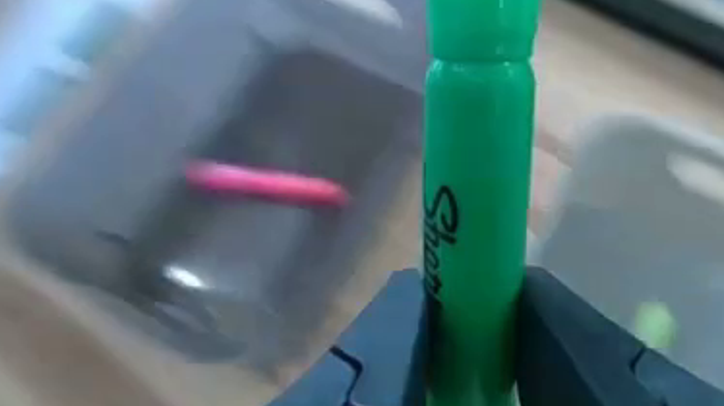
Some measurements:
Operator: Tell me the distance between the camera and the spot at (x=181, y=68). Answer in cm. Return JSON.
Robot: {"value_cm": 40.4}
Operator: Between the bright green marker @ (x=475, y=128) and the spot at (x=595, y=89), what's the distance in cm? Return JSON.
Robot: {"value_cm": 29.7}
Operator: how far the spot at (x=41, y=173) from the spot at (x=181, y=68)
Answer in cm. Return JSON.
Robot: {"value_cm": 10.3}
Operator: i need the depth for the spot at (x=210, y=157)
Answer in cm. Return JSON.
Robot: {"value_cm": 37.3}
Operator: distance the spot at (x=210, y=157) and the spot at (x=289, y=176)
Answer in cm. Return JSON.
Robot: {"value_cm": 5.0}
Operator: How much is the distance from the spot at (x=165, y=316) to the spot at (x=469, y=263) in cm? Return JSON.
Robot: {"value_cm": 28.6}
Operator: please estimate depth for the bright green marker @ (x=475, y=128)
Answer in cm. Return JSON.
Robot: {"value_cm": 8.5}
